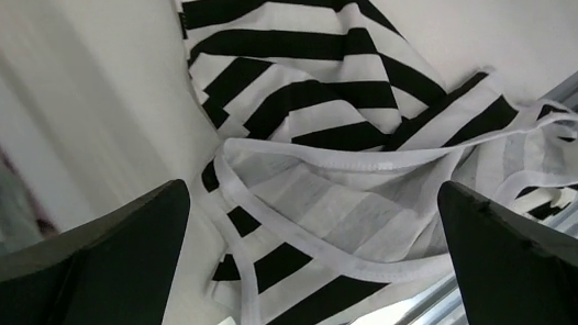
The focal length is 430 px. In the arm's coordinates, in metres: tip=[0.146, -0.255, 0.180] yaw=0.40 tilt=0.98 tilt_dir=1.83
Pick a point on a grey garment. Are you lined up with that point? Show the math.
Grey garment: pixel (2, 219)
Going straight down, the gripper lands at: (275, 189)
Offset right in the picture ≈ -0.135 m
Offset up in the picture ≈ -0.014 m
Picture right, in the arm's axes = (cos(yaw), sin(yaw)) = (cos(0.40), sin(0.40)) = (0.921, 0.389)
Picture up, in the arm's axes = (-sin(yaw), cos(yaw)) = (-0.389, 0.921)
Move = offset right × picture right + offset up × picture up = -0.135 × (0.921, 0.389) + (-0.014) × (-0.389, 0.921) = (-0.119, -0.065) m
Goal = tip + move = (0.146, -0.255) + (-0.119, -0.065) = (0.027, -0.320) m
Distance to move = √((-0.119)² + (-0.065)²) = 0.136 m
Lined up (within 0.02 m)? 0.136 ≥ 0.02, so no
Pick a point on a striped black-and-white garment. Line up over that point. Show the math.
Striped black-and-white garment: pixel (344, 133)
Going straight down, the gripper lands at: (275, 189)
Offset right in the picture ≈ 0.047 m
Offset up in the picture ≈ 0.039 m
Picture right, in the arm's axes = (cos(yaw), sin(yaw)) = (cos(0.40), sin(0.40)) = (0.921, 0.389)
Picture up, in the arm's axes = (-sin(yaw), cos(yaw)) = (-0.389, 0.921)
Move = offset right × picture right + offset up × picture up = 0.047 × (0.921, 0.389) + 0.039 × (-0.389, 0.921) = (0.028, 0.054) m
Goal = tip + move = (0.146, -0.255) + (0.028, 0.054) = (0.174, -0.201) m
Distance to move = √(0.028² + 0.054²) = 0.061 m
Lined up before moving (within 0.02 m)? 0.061 ≥ 0.02, so no
